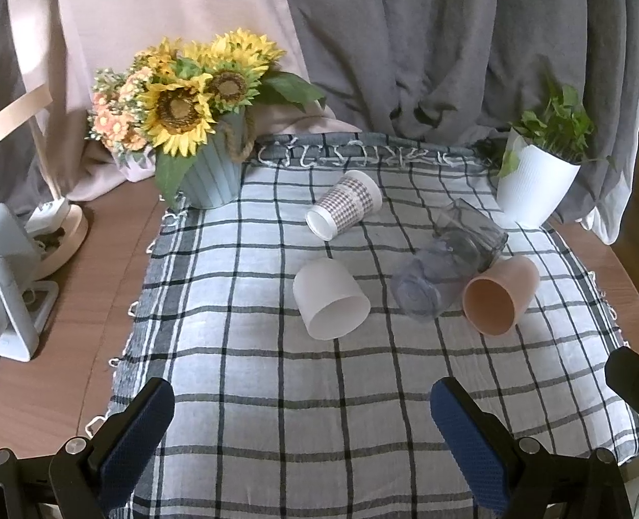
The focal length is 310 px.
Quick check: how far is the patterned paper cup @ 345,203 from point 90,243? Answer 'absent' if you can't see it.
0.436 m

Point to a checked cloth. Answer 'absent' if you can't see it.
306,404

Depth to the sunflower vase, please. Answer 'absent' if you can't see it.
0.430 m

